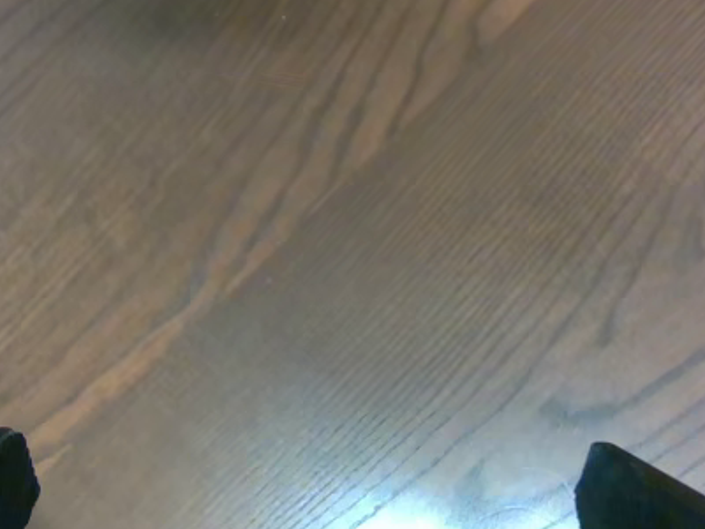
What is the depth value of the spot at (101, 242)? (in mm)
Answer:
I'd say 356 mm.
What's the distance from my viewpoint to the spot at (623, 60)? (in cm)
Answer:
36.0 cm.
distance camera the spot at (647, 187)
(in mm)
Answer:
Its depth is about 359 mm.
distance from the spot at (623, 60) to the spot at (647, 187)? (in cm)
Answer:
Estimated: 7.8 cm.
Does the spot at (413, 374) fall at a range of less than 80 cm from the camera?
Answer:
yes
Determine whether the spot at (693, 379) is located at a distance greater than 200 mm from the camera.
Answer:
yes
